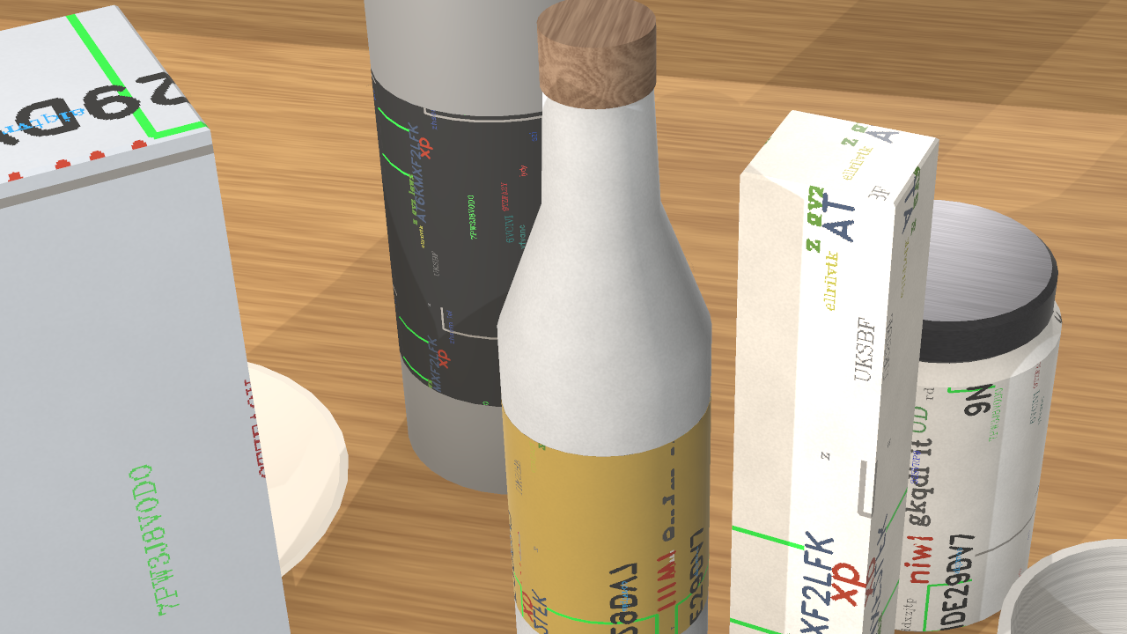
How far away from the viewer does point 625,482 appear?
0.518 metres

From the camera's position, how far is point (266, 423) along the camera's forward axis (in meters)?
0.694

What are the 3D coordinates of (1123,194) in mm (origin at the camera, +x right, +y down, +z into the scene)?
(249, -55, 836)

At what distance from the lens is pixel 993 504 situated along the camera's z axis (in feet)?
1.906

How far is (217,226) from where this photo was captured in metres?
0.317

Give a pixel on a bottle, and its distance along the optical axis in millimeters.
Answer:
[605,354], 497 millimeters

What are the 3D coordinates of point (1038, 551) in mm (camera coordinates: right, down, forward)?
(163, 81, 644)

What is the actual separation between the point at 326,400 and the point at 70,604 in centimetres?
38.8

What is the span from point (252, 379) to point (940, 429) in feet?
0.892

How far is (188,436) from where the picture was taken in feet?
1.101

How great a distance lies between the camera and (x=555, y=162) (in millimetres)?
483

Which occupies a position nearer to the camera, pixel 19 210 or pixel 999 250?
pixel 19 210

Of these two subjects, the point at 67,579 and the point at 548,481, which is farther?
the point at 548,481

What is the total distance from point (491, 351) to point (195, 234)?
1.085 feet

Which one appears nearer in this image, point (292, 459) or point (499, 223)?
point (499, 223)

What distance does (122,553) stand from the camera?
34.2cm

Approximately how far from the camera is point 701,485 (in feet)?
1.768

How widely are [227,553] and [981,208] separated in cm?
32.0
